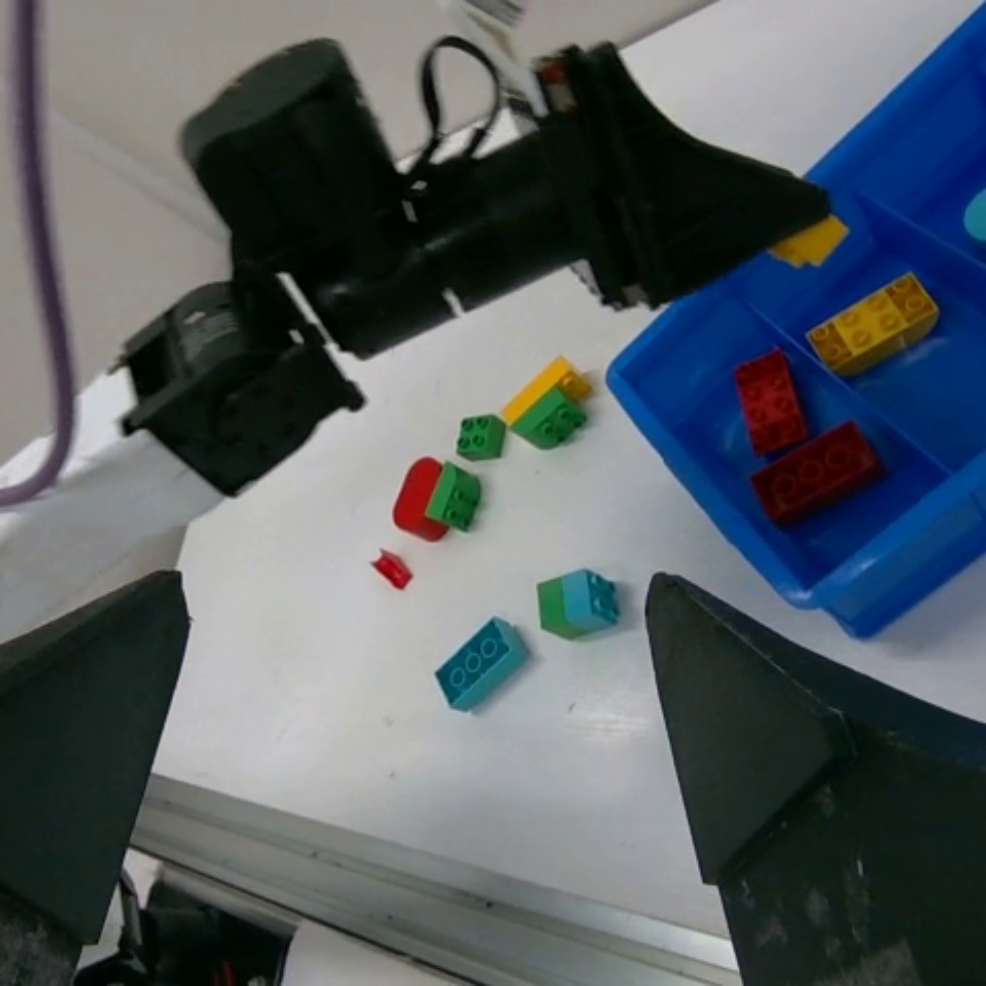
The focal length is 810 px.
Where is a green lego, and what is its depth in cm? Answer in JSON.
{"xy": [553, 420], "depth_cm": 58.8}
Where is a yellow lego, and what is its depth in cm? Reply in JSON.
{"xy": [886, 323], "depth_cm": 44.6}
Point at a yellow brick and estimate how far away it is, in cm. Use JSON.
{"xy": [812, 245], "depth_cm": 33.8}
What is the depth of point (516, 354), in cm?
67.4
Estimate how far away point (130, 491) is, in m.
0.33
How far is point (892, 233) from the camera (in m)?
0.45
